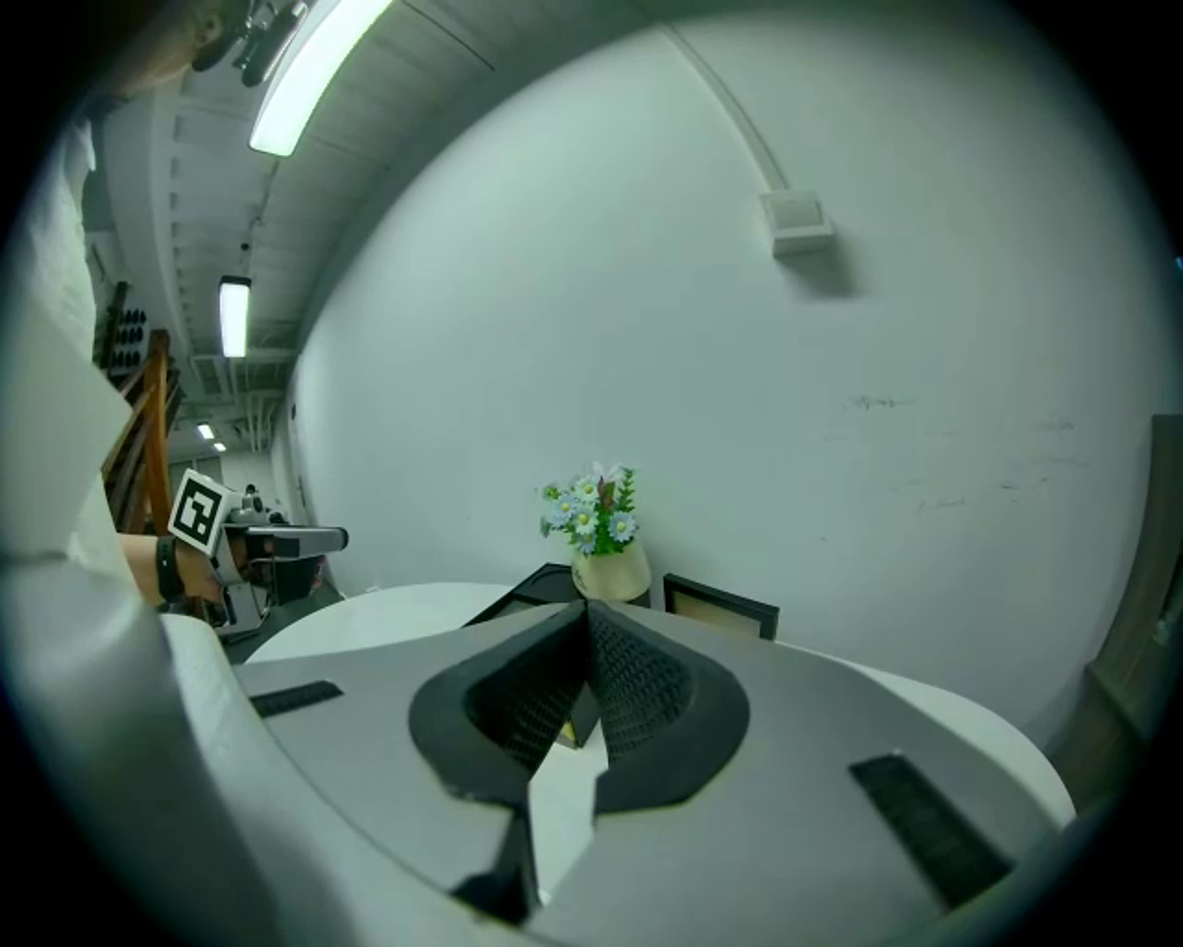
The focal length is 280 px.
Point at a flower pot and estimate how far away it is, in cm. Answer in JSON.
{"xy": [618, 578], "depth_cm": 35.8}
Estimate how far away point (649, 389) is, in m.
0.423
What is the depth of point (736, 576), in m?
0.397
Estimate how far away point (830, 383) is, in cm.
30.2
